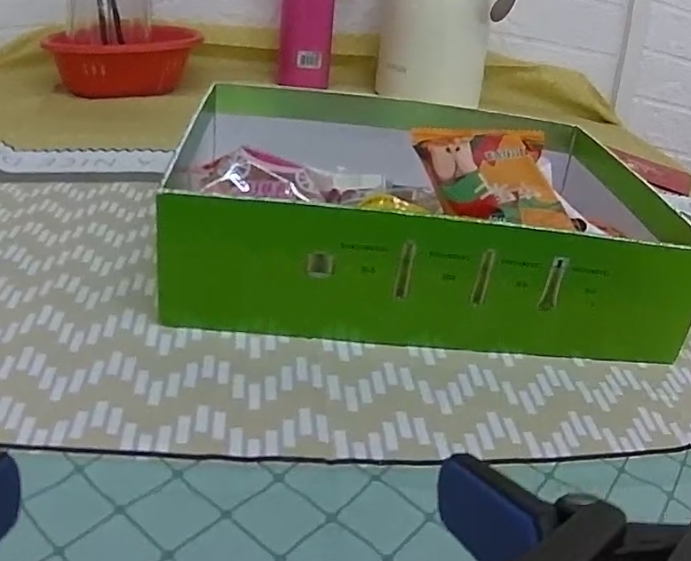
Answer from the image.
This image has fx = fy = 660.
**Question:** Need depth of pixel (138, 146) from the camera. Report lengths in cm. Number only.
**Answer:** 52.5

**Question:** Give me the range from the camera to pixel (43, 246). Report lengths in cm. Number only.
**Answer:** 36.0

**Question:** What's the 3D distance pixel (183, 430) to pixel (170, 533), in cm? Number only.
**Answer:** 5.1

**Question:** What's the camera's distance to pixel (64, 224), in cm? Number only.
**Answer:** 38.8

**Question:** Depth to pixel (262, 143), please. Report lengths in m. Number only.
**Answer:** 0.475

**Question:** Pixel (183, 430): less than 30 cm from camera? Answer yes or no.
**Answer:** Yes

